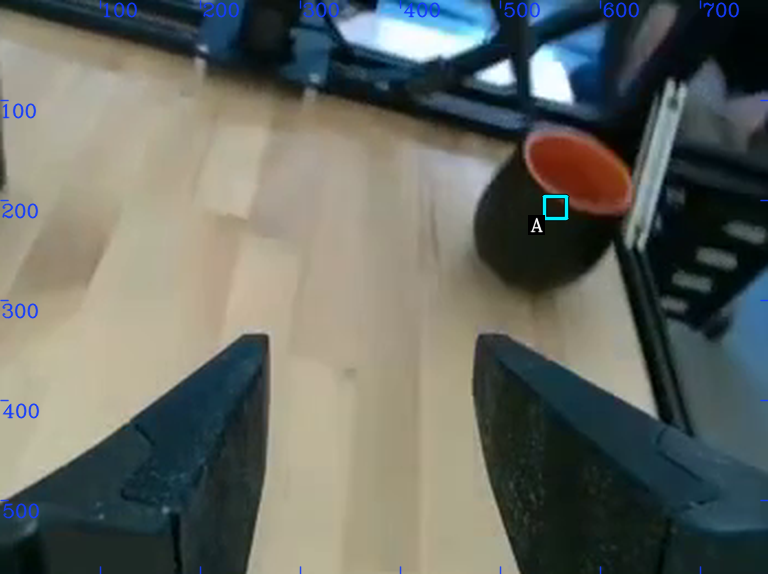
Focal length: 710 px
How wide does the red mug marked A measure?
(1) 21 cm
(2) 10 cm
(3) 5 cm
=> 2
